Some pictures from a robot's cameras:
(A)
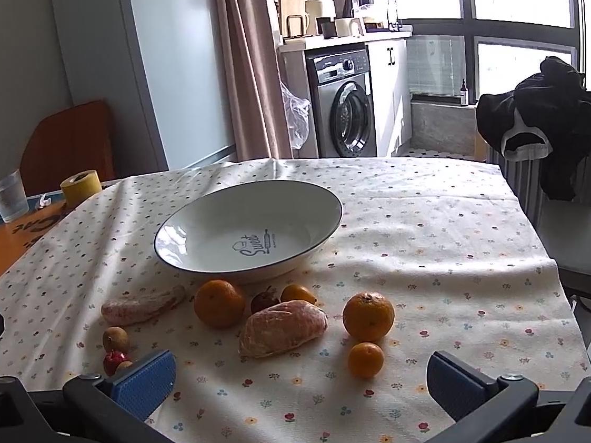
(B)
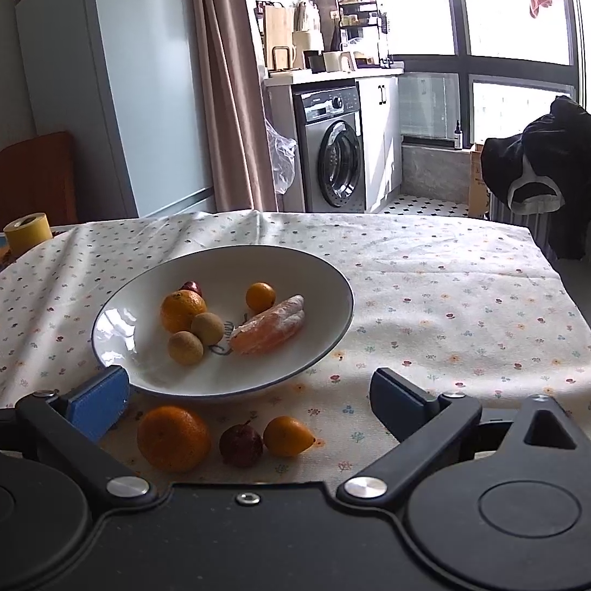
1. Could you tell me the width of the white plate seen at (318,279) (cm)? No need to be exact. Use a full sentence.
Width-wise, the white plate seen at (318,279) comes in at 20 centimeters.
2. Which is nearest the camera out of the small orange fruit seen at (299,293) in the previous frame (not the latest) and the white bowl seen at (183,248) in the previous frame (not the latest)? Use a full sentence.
Between the small orange fruit seen at (299,293) in the previous frame (not the latest) and the white bowl seen at (183,248) in the previous frame (not the latest), the lens is nearest to the small orange fruit.
